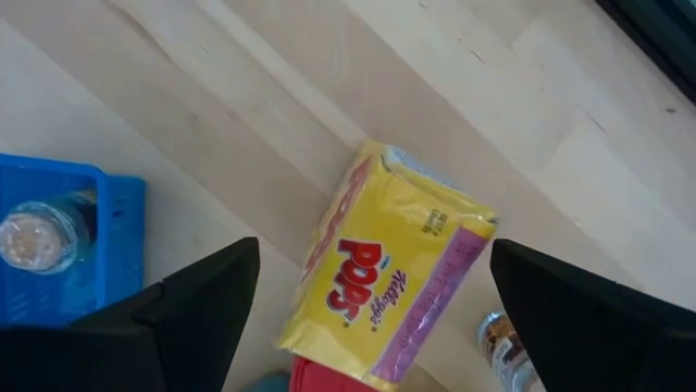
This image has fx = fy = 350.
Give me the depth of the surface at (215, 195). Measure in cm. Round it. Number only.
23
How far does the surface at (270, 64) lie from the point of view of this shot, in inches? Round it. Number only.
8
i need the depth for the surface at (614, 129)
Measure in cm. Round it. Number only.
22
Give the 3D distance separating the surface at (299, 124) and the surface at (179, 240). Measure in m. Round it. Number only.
0.11
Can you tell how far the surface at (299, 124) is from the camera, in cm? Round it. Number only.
22
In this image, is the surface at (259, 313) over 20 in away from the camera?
no
